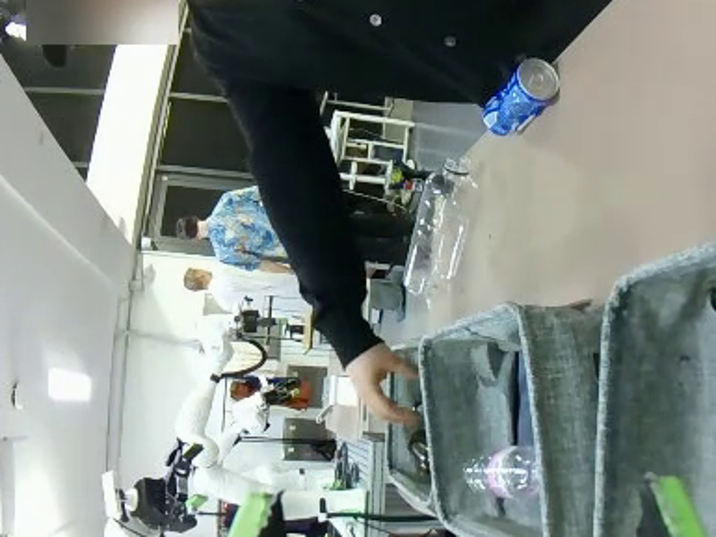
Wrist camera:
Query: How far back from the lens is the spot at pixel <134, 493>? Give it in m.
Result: Roughly 1.036 m
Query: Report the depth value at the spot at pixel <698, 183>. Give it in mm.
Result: Roughly 453 mm
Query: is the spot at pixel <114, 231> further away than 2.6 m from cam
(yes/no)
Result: Yes
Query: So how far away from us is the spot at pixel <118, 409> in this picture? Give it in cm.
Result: Roughly 547.0 cm
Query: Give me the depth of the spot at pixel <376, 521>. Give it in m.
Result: Roughly 2.361 m
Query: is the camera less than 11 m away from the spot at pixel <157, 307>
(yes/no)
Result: Yes
